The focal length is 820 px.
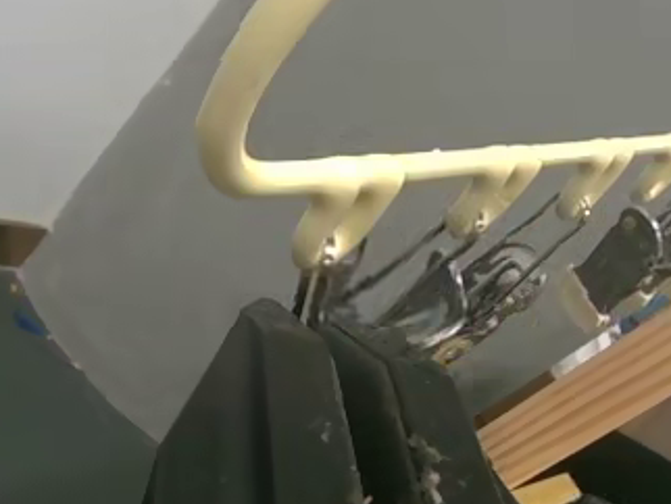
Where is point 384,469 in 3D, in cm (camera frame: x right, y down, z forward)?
(0.4, 1.9, 7.1)

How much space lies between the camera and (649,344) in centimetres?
55.8

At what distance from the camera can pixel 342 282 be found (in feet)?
0.330

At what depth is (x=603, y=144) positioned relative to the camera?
0.139m

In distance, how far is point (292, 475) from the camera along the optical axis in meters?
0.064

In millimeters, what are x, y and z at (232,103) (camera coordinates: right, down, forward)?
(-11, -16, 87)

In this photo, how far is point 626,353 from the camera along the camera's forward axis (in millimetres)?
566

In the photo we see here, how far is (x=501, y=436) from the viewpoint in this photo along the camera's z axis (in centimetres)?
62.8

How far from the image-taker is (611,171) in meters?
0.141

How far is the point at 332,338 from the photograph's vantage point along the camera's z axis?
8.9 centimetres

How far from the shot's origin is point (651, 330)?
555mm
